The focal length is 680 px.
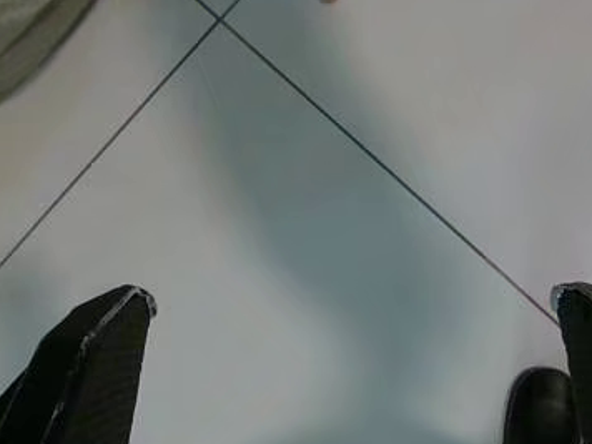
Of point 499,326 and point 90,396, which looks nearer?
point 90,396

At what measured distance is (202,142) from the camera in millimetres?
748

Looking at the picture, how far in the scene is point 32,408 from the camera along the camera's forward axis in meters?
0.077

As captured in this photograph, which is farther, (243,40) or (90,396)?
(243,40)

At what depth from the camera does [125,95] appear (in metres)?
0.771

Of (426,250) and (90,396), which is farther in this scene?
(426,250)

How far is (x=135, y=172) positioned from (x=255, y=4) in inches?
9.03

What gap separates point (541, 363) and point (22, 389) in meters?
0.658

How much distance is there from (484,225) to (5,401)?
647 mm

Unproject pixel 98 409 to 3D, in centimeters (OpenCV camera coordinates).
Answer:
(-2.5, 2.4, 8.7)

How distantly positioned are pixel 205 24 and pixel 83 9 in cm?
14.4

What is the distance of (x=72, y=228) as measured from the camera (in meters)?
0.774

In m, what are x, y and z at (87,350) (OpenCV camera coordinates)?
(-0.026, 0.016, 0.086)

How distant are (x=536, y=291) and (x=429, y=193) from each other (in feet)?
0.477

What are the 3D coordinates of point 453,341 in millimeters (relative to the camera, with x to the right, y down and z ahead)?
(158, 121, 679)

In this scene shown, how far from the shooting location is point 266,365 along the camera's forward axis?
0.713m

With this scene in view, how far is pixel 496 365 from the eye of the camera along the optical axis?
0.672 meters

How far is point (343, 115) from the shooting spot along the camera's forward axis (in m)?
0.729

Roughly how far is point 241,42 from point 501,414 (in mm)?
481

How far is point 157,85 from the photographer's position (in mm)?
764

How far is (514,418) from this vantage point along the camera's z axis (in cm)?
64.5
